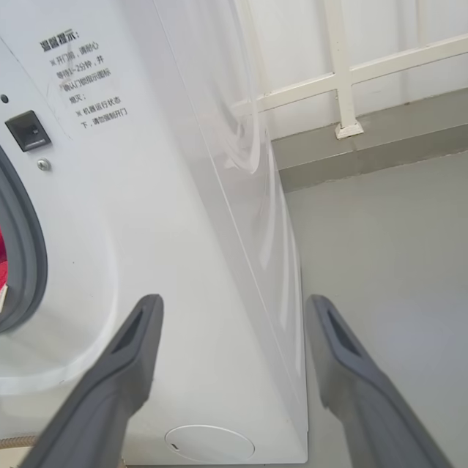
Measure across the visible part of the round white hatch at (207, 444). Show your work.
Real span ≈ 9.8 cm
Opposite edges: (165, 444), (253, 444)
Apparent span = 253 - 165 = 88 px
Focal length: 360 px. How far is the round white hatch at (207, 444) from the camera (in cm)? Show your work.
Distance = focal length · real span / apparent span = 360 · 9.8 / 88 = 40.1 cm
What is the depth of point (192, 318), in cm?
25.8
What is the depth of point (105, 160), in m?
0.192
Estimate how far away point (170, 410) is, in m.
0.346
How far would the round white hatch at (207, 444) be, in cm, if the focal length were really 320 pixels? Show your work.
Distance = focal length · real span / apparent span = 320 · 9.8 / 88 = 35.6 cm
